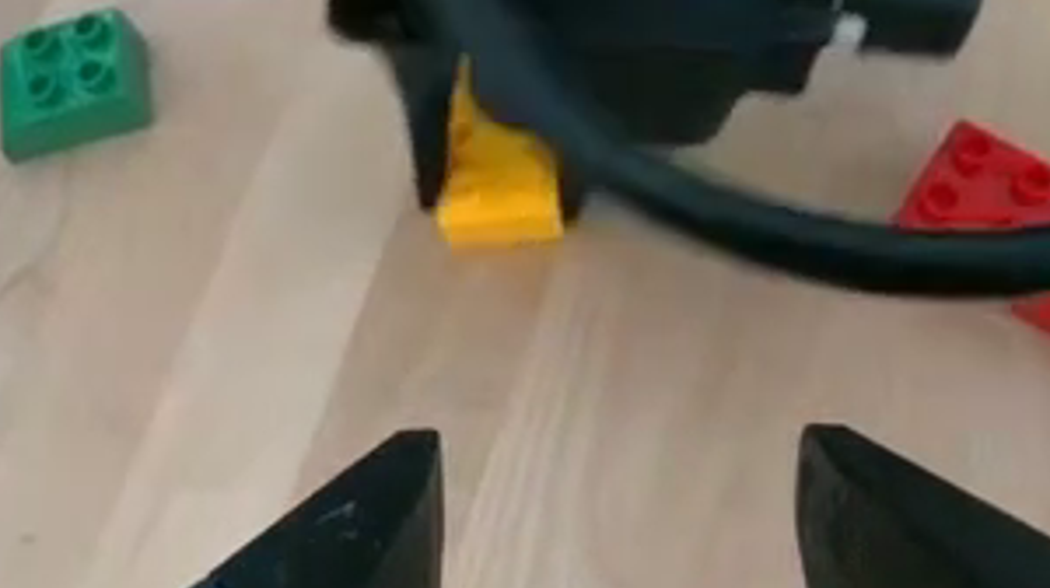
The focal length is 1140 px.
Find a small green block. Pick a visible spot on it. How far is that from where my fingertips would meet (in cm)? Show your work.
Where the fingertips would meet: at (622, 485), depth ≈ 11.0 cm
Small green block: at (75, 64), depth ≈ 32.9 cm
Ahead = object depth - fingertip depth = 32.9 - 11.0 = 21.9 cm
Right of the fingertips ≈ -13.8 cm
Down from the fingertips ≈ -8.4 cm
Total distance = √(ahead² + right² + down²) = √(21.9² + (-13.8)² + (-8.4)²) = 27.2 cm
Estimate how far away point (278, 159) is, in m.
0.333
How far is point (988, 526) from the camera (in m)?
0.080
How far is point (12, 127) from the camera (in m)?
0.331
